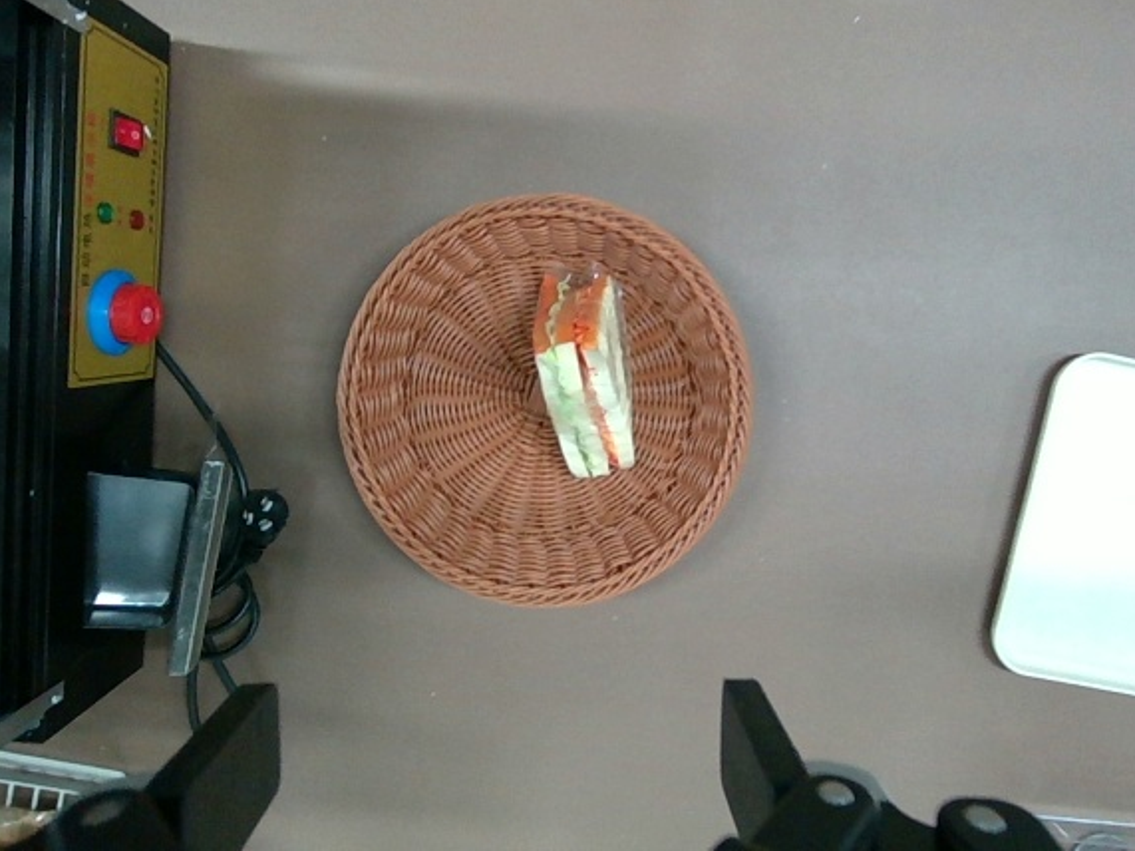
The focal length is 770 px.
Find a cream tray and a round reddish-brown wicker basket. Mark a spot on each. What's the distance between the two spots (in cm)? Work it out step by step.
Cream tray: pixel (1130, 533), depth ≈ 61.1 cm
Round reddish-brown wicker basket: pixel (426, 394), depth ≈ 58.1 cm
Difference in the image plane ≈ 56.4 cm
Depth difference = 61.1 - 58.1 = 3.0 cm
Straight-line distance = sqrt(difference in the image plane^2 + depth difference^2) = sqrt(56.4^2 + 3.0^2) = 56.5 cm
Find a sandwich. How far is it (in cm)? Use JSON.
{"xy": [581, 374], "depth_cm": 48.4}
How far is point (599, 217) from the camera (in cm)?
53.6
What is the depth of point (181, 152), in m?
0.575
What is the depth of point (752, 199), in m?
0.589
